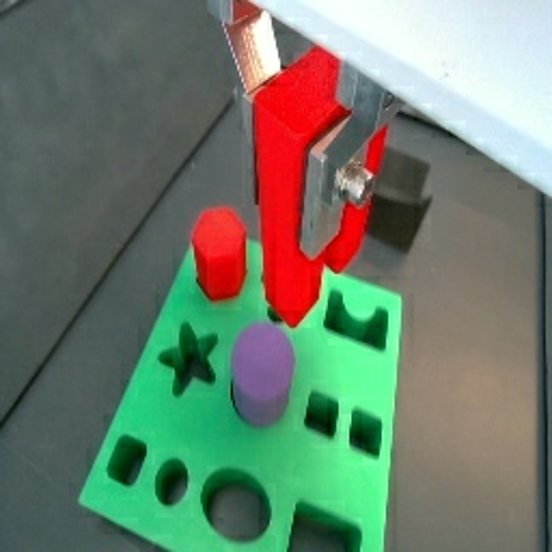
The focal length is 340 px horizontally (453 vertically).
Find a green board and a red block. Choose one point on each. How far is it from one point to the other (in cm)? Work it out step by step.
Green board: pixel (171, 443), depth ~ 28.0 cm
Red block: pixel (218, 233), depth ~ 31.3 cm
Gap across the image ~ 13.8 cm
Depth gap = 31.3 - 28.0 = 3.3 cm
Total distance = sqrt(gap across the image**2 + depth gap**2) = sqrt(13.8**2 + 3.3**2) = 14.2 cm
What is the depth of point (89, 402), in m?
0.34
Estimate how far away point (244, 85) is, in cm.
12.6
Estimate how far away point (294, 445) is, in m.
0.28
